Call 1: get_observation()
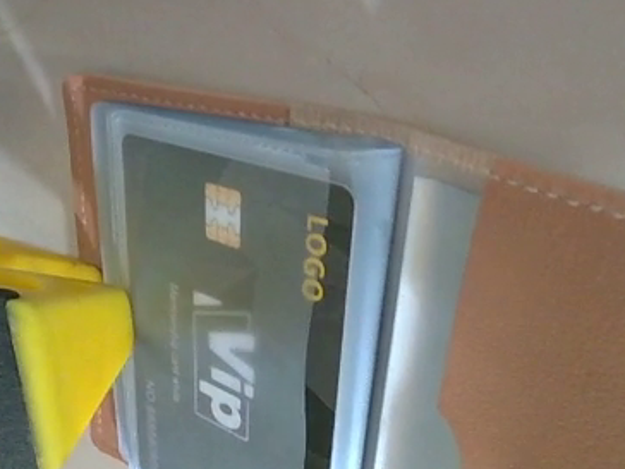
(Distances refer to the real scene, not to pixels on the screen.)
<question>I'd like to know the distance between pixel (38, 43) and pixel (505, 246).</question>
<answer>0.119 m</answer>
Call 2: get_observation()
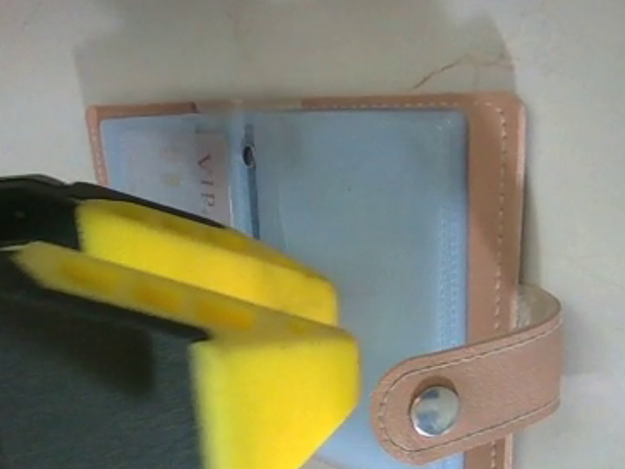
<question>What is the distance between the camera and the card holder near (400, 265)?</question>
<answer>0.161 m</answer>
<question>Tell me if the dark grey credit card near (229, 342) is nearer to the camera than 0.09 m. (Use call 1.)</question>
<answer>no</answer>
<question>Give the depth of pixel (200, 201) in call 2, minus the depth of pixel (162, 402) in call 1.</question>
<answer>0.058 m</answer>
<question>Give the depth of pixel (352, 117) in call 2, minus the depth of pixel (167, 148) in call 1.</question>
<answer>0.037 m</answer>
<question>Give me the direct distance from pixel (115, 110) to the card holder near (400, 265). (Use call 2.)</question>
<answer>0.128 m</answer>
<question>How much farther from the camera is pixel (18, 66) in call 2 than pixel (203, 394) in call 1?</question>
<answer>0.137 m</answer>
